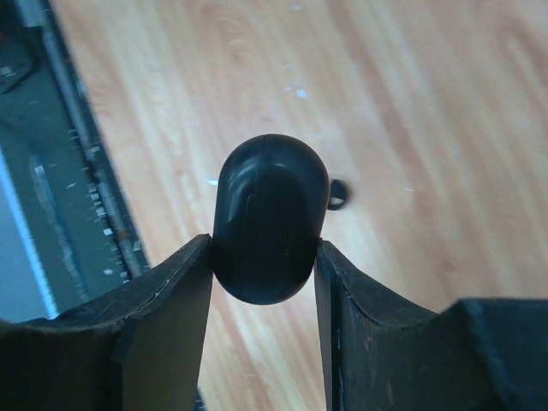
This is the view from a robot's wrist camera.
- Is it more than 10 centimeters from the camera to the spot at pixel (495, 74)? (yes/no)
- yes
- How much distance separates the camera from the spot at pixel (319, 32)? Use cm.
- 29 centimeters
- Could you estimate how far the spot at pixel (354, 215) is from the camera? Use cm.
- 29 centimeters
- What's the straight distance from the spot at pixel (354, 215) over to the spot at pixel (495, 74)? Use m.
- 0.14 meters
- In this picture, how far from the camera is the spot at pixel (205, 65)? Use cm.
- 34 centimeters
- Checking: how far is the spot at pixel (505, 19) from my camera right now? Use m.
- 0.24 meters
